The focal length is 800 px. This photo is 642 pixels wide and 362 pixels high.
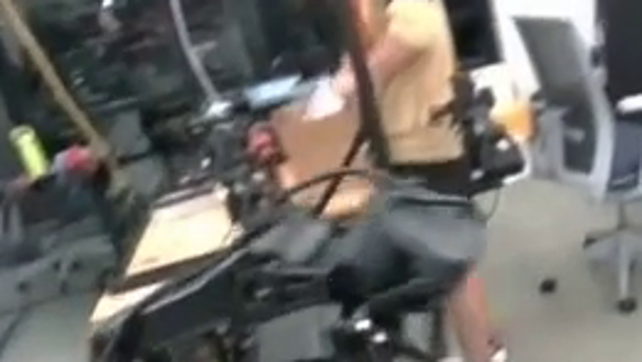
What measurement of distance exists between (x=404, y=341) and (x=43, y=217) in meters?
3.88

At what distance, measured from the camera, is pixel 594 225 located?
3888 millimetres

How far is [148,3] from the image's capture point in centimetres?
426.8

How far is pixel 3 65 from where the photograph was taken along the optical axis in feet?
13.97

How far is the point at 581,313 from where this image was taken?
3054mm

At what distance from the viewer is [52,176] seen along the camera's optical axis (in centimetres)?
397.2

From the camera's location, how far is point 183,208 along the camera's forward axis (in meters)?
2.65

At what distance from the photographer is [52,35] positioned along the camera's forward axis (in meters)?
4.27

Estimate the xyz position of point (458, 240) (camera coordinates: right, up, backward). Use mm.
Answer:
(91, -39, -519)

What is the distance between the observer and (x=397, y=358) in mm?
496

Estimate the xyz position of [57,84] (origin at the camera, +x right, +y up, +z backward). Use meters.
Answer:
(-1.281, 0.456, -4.245)

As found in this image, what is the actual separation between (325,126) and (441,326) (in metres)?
1.71

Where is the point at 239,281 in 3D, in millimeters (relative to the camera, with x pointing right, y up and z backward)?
(-58, -75, -591)

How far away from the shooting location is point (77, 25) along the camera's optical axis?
168.19 inches

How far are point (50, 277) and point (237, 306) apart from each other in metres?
4.03
